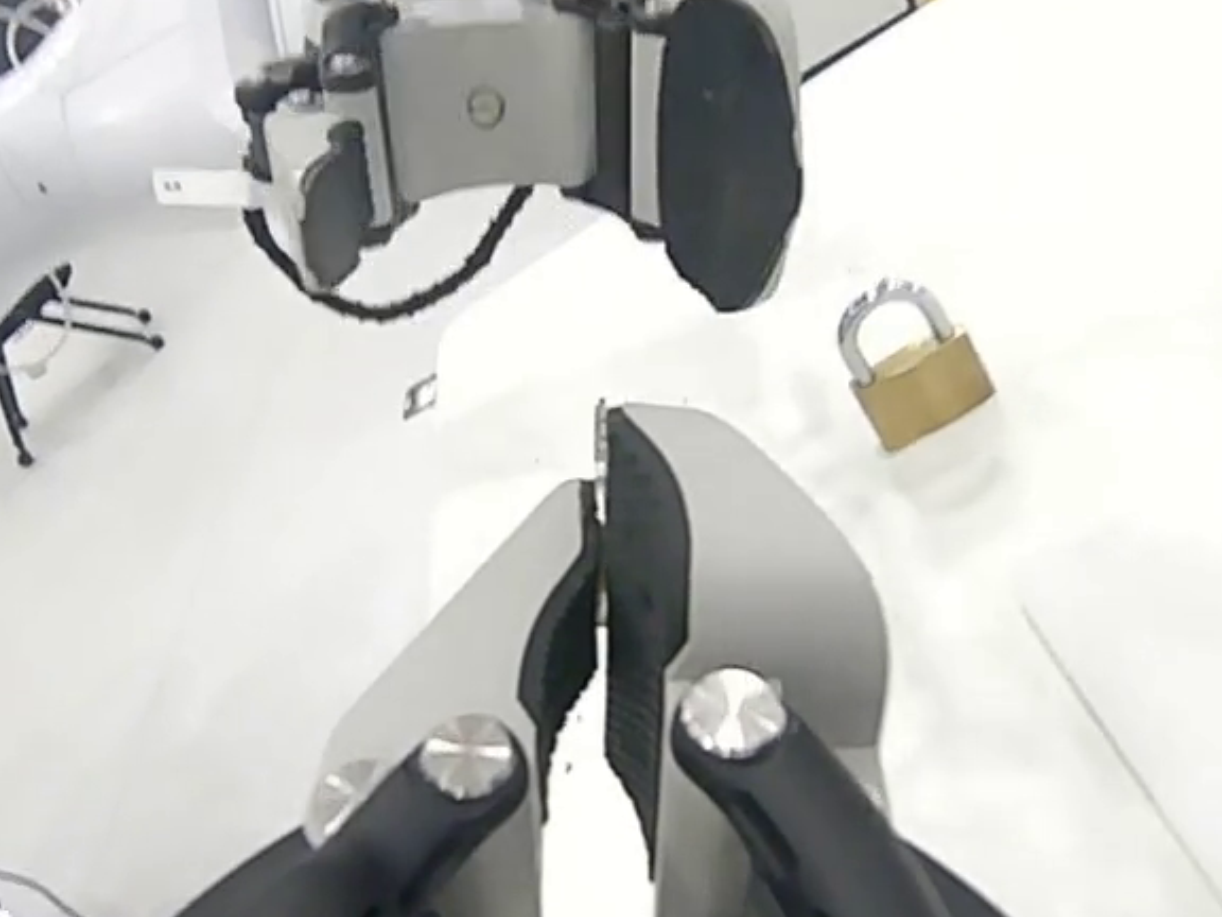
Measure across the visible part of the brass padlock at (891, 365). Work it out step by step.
Real size ≈ 4.0 cm
Edge pixels: (853, 386), (958, 331)
Size in pixels = sqrt((958 - 853)^2 + (386 - 331)^2) = 119 px
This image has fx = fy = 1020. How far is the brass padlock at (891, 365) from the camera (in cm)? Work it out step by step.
Depth = focal length * real size / size in pixels = 1020 * 4.0 / 119 = 34.3 cm
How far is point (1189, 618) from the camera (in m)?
0.271
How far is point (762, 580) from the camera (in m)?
0.097
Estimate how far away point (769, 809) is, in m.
0.079
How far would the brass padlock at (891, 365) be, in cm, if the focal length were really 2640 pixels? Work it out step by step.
Depth = focal length * real size / size in pixels = 2640 * 4.0 / 119 = 88.7 cm
